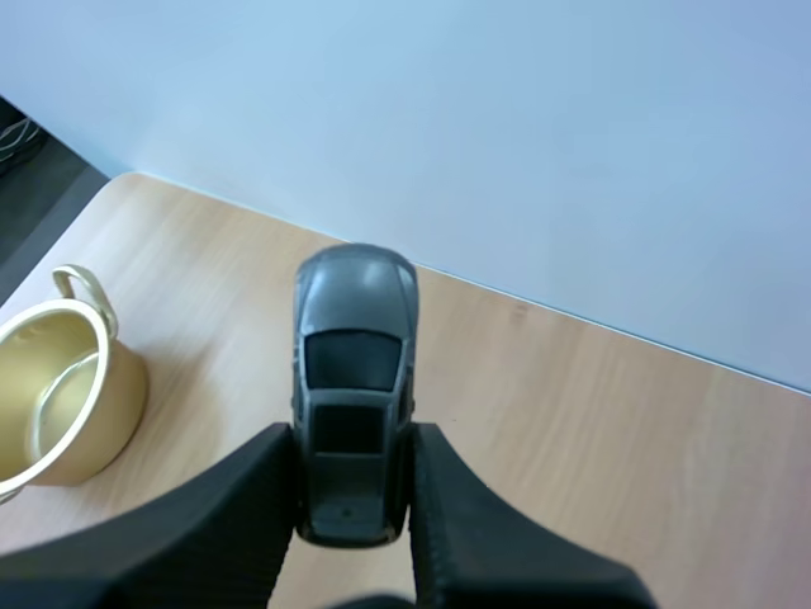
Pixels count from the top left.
What's the z-distance of the pot from the camera in cm? No need to be exact. 45 cm.
distance from the grey toy car at (354, 381) to the pot at (51, 393) in cm? No need to be exact. 49 cm.
Roughly how long would you say the grey toy car is in cm? No need to be exact. 7 cm.
is the grey toy car over 4.1 cm wide
True or false? False.
